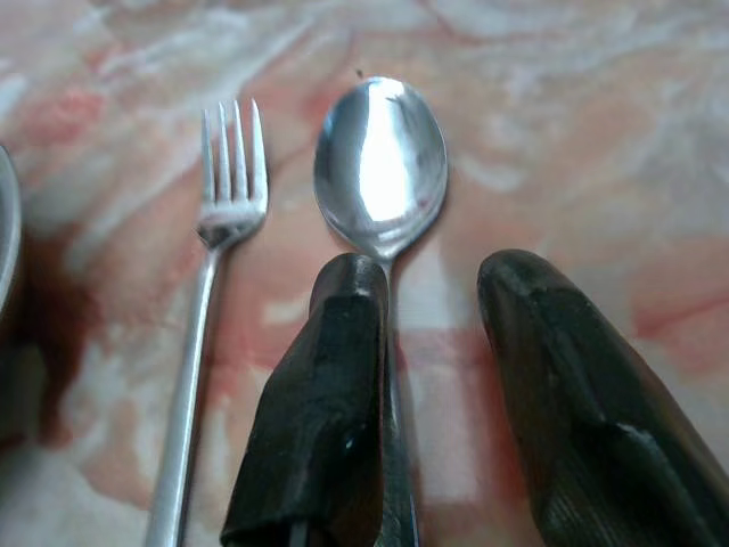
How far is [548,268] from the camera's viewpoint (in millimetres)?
84

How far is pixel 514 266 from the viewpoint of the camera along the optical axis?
8.5 cm

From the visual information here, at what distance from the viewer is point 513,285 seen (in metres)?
0.081

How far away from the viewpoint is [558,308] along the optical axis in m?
0.072

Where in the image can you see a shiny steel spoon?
[381,161]
